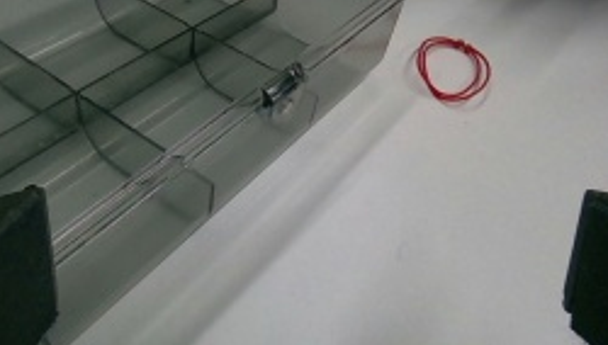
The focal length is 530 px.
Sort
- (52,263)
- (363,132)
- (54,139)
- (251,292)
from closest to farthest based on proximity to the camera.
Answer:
(52,263)
(251,292)
(54,139)
(363,132)

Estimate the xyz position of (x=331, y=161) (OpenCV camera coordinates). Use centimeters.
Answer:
(1.1, -0.4, 21.2)

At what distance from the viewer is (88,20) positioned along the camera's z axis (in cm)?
24.0

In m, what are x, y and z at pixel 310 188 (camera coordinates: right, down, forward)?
(0.002, 0.006, 0.200)

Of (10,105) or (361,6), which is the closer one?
(10,105)

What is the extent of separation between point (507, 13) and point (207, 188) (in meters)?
0.238

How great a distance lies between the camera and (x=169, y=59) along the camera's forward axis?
8.95 inches

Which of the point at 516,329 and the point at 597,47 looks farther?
the point at 597,47

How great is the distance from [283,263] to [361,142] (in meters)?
0.071

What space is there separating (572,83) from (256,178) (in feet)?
0.600

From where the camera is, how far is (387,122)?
0.771 feet

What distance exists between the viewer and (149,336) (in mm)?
150

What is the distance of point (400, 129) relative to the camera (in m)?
0.233

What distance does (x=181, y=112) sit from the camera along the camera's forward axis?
0.211m

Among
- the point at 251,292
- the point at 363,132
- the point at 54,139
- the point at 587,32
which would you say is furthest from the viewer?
the point at 587,32

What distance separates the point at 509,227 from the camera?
0.670 feet

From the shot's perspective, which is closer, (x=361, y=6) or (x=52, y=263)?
(x=52, y=263)

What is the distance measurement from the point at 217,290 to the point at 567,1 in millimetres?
306

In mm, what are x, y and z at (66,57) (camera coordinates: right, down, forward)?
(-105, -51, 226)

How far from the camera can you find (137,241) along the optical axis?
152mm

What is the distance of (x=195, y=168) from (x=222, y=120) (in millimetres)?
17

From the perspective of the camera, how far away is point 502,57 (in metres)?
0.288

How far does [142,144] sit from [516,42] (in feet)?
0.729
